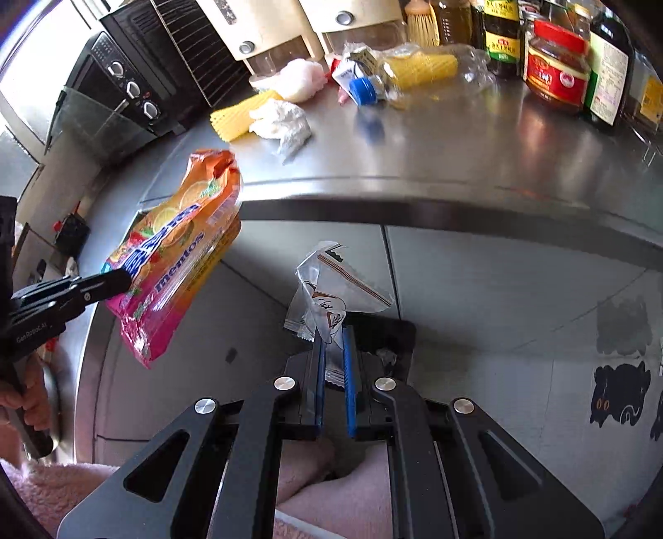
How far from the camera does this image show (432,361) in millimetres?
798

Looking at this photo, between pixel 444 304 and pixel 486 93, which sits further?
pixel 444 304

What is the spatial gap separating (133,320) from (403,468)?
17.6cm

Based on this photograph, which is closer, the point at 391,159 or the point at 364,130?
the point at 391,159

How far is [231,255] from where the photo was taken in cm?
47.8

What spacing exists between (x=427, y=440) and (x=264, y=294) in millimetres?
681

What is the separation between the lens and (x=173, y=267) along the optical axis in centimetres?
14.3

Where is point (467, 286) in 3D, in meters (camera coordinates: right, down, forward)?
(0.196, 0.020, 0.327)

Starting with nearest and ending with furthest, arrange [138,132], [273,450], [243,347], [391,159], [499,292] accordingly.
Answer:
[273,450], [391,159], [499,292], [138,132], [243,347]

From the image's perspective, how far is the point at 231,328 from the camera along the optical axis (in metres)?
0.584

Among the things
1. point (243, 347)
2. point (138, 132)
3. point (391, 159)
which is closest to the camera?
point (391, 159)

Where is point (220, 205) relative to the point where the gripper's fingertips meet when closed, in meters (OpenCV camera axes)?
(-0.072, -0.080, 0.020)

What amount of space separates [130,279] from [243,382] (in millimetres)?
600

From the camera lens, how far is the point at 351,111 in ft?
0.780

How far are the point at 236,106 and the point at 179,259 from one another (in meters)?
0.217

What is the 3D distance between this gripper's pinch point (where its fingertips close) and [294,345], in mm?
814

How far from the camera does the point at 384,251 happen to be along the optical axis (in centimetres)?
30.6

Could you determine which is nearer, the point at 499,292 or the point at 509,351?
the point at 499,292

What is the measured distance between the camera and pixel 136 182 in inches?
14.97

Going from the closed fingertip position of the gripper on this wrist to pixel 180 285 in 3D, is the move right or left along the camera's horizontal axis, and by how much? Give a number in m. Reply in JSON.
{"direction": "left", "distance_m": 0.099}

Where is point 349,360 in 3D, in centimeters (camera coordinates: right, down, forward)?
(0.7, 3.4, 9.4)

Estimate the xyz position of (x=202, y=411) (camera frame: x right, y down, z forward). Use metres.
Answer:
(-0.039, 0.042, 0.062)

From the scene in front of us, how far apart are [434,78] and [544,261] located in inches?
9.69

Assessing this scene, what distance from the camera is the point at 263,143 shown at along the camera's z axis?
10.15 inches

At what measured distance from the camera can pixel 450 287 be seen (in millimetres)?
347

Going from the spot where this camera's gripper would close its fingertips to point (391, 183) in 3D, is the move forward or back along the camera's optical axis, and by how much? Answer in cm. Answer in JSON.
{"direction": "forward", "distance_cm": 4.8}

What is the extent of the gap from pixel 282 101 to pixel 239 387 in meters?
0.676
